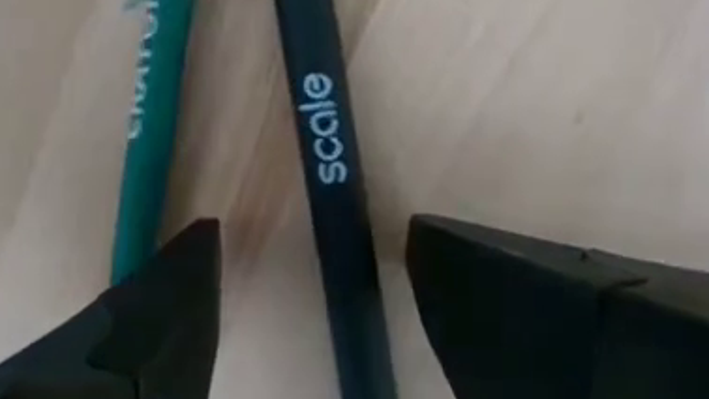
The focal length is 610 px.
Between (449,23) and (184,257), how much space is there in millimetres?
57

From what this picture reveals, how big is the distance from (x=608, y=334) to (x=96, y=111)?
8.3 centimetres

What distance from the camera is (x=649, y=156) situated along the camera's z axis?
0.353 ft

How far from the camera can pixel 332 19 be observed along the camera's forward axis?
0.095 metres

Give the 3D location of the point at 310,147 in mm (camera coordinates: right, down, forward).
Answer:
(-7, -9, 98)

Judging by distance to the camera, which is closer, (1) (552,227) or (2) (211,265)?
(2) (211,265)

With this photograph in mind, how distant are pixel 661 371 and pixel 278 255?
6.4 cm

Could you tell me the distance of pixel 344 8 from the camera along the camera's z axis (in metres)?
0.099

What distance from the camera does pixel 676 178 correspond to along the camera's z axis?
109 mm

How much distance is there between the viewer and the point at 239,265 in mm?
107

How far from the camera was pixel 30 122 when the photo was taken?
0.100 m

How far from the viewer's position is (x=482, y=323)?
84mm

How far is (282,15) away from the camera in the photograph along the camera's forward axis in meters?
0.093

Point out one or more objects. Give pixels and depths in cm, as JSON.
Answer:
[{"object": "black pen", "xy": [308, 90], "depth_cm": 9.6}, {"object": "green crayon", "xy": [154, 53], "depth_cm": 9.4}]

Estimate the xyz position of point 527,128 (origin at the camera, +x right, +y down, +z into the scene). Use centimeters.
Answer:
(2.8, -1.2, 10.5)

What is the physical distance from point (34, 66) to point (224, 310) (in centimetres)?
5.5

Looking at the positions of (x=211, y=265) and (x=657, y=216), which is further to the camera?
(x=657, y=216)
